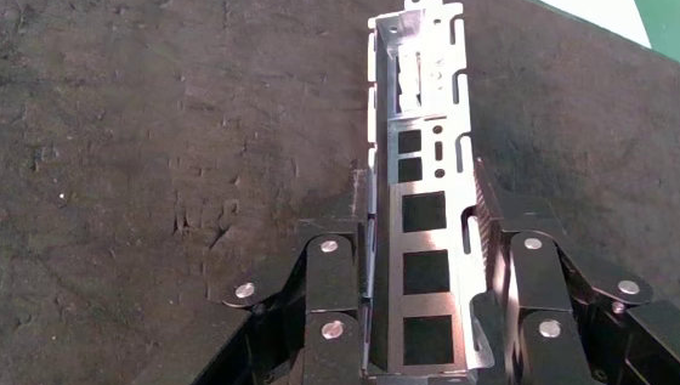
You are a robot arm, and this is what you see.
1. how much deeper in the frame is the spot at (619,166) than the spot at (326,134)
7.1 cm
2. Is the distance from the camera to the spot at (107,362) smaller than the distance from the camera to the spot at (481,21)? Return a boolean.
True
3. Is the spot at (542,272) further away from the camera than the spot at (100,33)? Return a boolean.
False
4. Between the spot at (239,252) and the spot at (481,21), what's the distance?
16.5 cm
